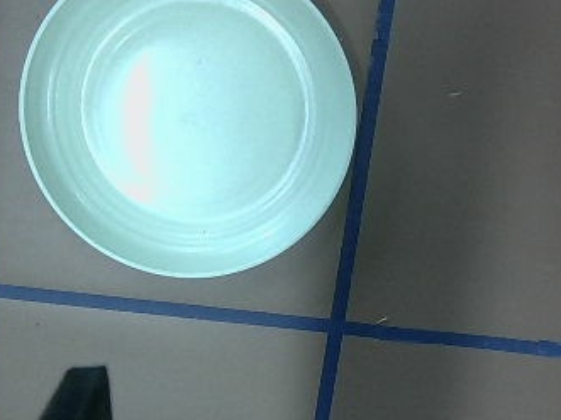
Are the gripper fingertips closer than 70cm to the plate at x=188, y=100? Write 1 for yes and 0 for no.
1
